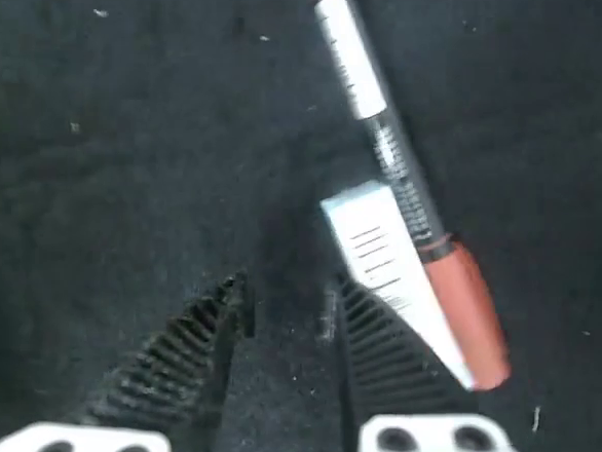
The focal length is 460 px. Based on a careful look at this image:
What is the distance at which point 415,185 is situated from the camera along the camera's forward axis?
13.1 centimetres

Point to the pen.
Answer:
(380, 139)

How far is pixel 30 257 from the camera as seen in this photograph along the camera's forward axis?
0.144 meters

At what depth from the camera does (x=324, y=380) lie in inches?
5.84

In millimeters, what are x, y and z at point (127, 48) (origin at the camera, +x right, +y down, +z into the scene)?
(-48, -49, 129)

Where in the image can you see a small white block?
[365,242]

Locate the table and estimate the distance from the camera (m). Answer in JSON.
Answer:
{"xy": [124, 139], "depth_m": 0.135}

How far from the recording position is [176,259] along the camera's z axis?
0.142 m

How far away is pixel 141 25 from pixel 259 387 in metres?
0.113

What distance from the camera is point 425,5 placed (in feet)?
0.413

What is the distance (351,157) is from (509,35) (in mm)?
53

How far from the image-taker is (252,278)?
14.1cm

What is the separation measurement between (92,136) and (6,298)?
0.196 ft

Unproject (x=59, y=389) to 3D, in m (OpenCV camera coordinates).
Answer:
(-0.079, 0.054, 0.153)

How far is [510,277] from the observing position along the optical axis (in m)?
0.141

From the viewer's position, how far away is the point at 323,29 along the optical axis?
125 millimetres

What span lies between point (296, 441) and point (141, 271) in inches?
2.96
